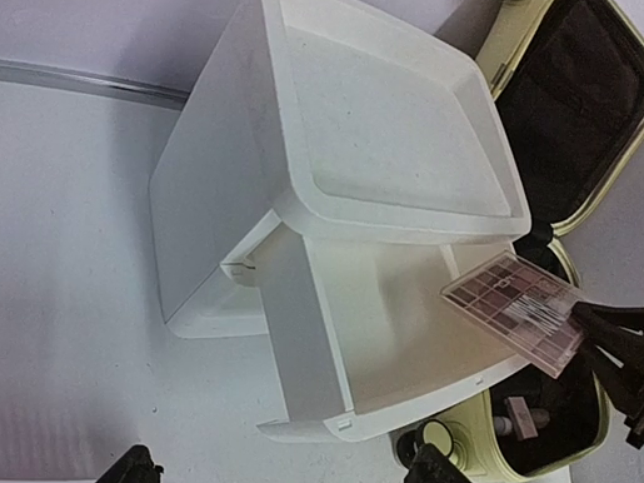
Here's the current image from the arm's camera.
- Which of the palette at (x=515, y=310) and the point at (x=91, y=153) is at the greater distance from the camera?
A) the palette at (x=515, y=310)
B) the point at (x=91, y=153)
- B
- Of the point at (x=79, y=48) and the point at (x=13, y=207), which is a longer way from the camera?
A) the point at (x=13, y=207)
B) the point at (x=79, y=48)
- B
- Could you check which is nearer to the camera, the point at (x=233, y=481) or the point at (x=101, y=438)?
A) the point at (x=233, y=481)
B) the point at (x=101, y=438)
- B
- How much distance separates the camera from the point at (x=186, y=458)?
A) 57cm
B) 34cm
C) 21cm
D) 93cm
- B
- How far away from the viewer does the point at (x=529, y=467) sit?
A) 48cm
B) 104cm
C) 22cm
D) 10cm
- A
